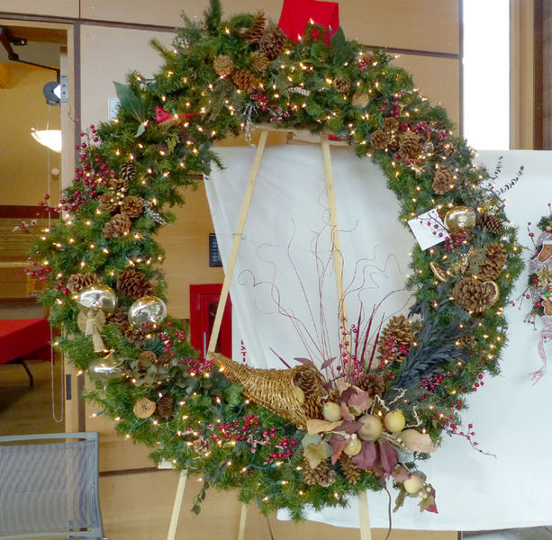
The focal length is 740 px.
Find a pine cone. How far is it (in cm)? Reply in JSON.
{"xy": [395, 339], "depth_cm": 195.4}
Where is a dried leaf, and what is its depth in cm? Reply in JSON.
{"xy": [417, 441], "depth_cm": 173.8}
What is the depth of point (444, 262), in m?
1.988
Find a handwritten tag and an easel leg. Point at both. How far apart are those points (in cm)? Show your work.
Handwritten tag: at (429, 229), depth: about 199.4 cm
Easel leg: at (236, 243), depth: about 209.7 cm
Offset across the image: about 52.4 cm
Depth offset = 209.7 - 199.4 = 10.3 cm
Total distance = sqrt(offset across the image^2 + depth offset^2) = sqrt(52.4^2 + 10.3^2) = 53.4 cm
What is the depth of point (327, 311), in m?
2.306
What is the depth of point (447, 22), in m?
2.540
